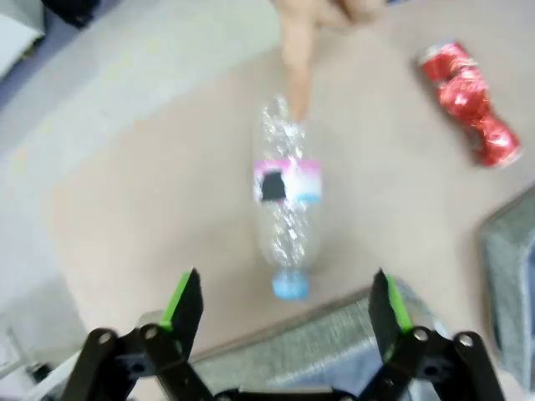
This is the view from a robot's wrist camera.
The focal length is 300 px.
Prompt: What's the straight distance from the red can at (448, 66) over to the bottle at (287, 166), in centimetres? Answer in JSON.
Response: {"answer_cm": 17.8}

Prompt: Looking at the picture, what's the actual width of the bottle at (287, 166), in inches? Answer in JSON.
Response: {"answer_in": 2.1}

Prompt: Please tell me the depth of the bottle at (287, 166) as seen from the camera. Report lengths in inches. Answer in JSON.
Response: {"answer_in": 9.3}

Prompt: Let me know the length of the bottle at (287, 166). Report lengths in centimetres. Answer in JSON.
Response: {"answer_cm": 16.6}

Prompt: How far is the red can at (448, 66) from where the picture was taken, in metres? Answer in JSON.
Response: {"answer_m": 0.223}

